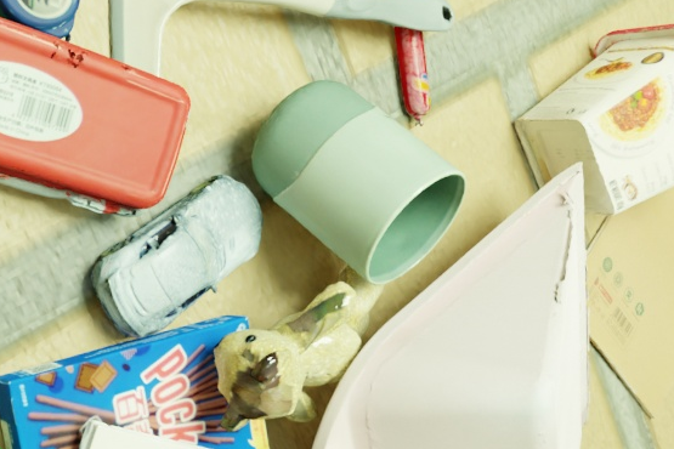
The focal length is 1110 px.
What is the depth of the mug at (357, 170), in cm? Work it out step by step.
Opposite edges: (272, 111), (436, 244)
True span ≈ 12.7 cm
Span in pixels = √((436 − 272)² + (244 − 111)²) = 211 px
Distance from the camera = focal length × true span ÷ span in pixels = 1110 × 12.7 ÷ 211 = 66.8 cm
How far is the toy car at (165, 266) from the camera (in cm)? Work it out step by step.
Opposite edges: (103, 310), (258, 202)
True span ≈ 11.0 cm
Span in pixels = √((258 − 103)² + (310 − 202)²) = 189 px
Distance from the camera = focal length × true span ÷ span in pixels = 1110 × 11.0 ÷ 189 = 64.6 cm
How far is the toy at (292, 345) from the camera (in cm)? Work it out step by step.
Opposite edges: (217, 382), (383, 288)
True span ≈ 11.3 cm
Span in pixels = √((383 − 217)² + (382 − 288)²) = 191 px
Distance from the camera = focal length × true span ÷ span in pixels = 1110 × 11.3 ÷ 191 = 65.7 cm
